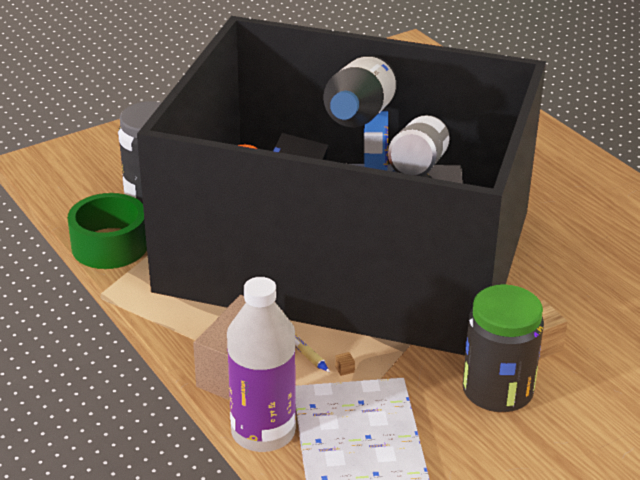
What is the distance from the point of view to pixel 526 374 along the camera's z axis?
132.8cm

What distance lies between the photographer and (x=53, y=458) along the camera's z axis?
94.48 inches

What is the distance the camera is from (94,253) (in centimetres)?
154.2

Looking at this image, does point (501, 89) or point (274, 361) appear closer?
point (274, 361)

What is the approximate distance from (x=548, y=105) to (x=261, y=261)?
2188 mm

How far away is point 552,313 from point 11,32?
8.980 feet

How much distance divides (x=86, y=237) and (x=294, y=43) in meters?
0.355

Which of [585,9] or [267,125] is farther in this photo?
[585,9]

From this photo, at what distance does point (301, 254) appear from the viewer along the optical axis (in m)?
1.416

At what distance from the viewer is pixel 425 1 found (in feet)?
13.097

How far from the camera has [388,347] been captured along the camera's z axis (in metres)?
1.440

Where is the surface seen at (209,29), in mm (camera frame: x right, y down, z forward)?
(-331, -630, 3825)

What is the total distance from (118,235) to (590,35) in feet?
8.486

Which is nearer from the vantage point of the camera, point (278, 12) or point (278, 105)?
point (278, 105)

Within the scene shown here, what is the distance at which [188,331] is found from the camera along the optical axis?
146.0 centimetres

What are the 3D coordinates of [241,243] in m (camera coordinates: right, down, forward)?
(-0.088, 0.004, 1.432)

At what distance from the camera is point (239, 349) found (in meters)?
1.237
